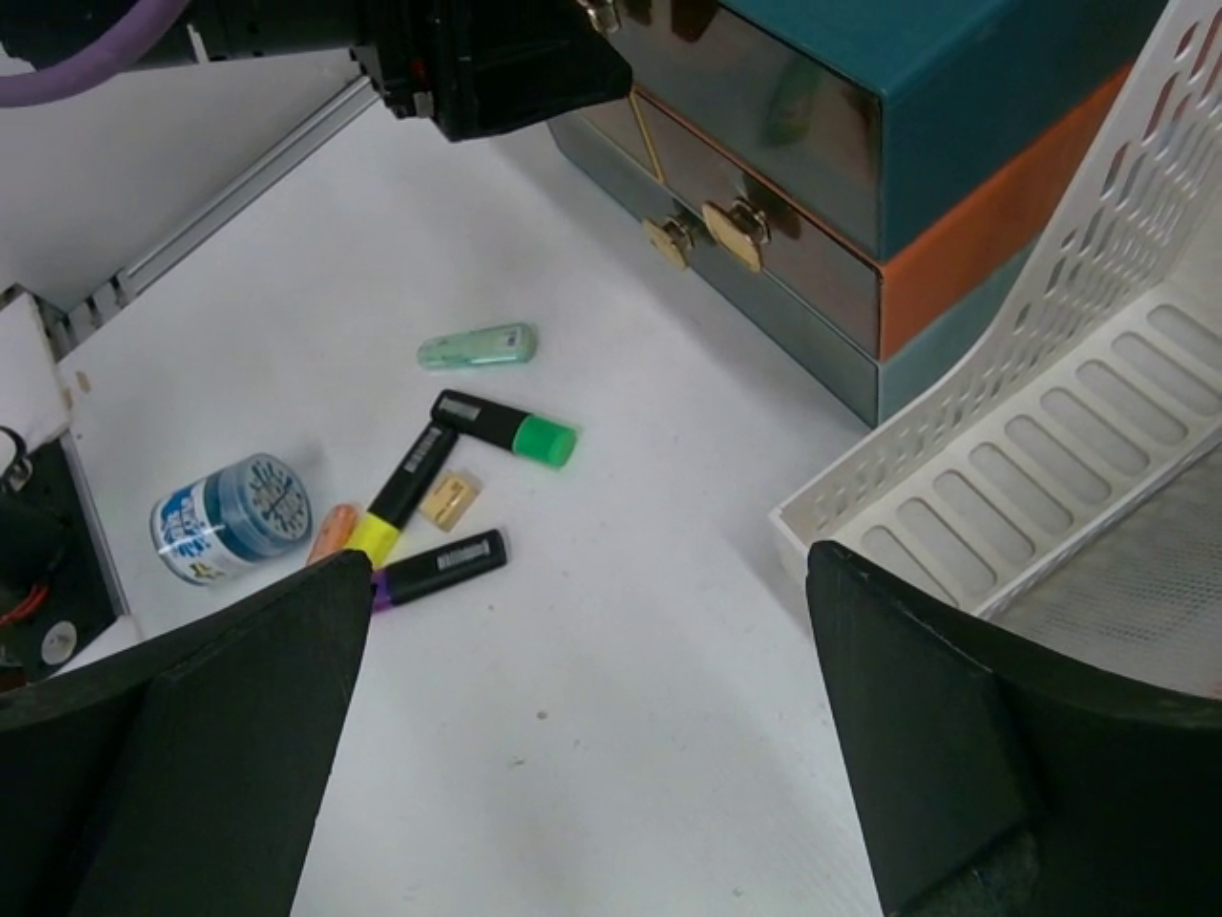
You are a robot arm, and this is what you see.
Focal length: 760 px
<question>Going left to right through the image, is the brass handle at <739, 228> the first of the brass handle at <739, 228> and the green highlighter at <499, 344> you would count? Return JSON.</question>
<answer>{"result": "no"}</answer>
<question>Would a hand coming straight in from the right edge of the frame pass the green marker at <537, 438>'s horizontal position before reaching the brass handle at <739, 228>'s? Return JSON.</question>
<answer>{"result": "no"}</answer>
